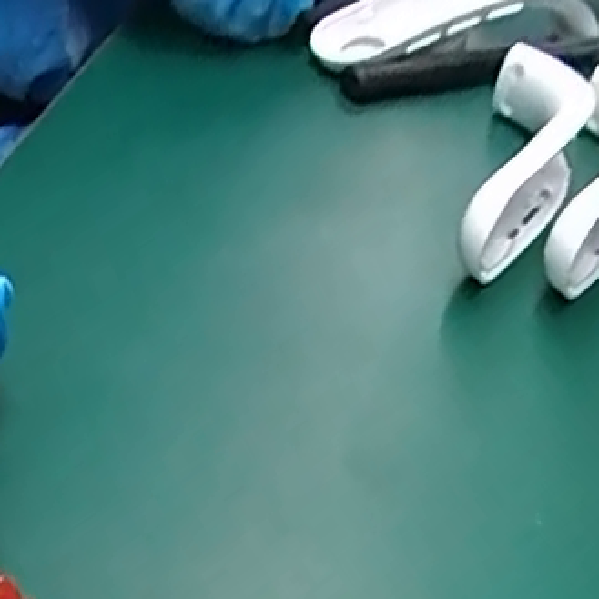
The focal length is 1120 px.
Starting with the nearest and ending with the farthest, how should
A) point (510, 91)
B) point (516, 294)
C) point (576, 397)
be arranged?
point (576, 397)
point (516, 294)
point (510, 91)

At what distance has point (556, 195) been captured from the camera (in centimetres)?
55.4

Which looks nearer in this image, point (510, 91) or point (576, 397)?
point (576, 397)

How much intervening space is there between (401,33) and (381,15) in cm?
1.9

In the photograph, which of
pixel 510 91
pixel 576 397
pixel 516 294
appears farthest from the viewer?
pixel 510 91

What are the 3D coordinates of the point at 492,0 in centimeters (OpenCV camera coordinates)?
(11.4, -17.7, 68.2)

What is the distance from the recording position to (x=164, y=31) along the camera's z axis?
683 mm

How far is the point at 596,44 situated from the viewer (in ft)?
2.28

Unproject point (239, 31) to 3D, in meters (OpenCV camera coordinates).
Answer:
(-0.036, -0.159, 0.671)

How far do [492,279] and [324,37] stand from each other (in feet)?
0.78

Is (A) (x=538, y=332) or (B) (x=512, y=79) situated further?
(B) (x=512, y=79)

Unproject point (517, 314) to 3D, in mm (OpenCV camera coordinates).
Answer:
(97, 7, 503)

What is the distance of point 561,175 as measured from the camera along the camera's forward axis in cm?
56.7

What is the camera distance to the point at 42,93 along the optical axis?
30.95 inches

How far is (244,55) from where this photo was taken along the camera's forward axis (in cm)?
66.5

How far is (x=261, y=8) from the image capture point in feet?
2.14

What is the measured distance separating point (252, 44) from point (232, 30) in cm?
1.5

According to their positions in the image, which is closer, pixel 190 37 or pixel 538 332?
pixel 538 332

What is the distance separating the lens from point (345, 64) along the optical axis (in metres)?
0.65

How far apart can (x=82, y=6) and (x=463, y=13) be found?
250 mm

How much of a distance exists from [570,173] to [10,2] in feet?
1.33

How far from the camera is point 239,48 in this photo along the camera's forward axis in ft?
2.21

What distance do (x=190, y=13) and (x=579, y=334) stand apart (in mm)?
322
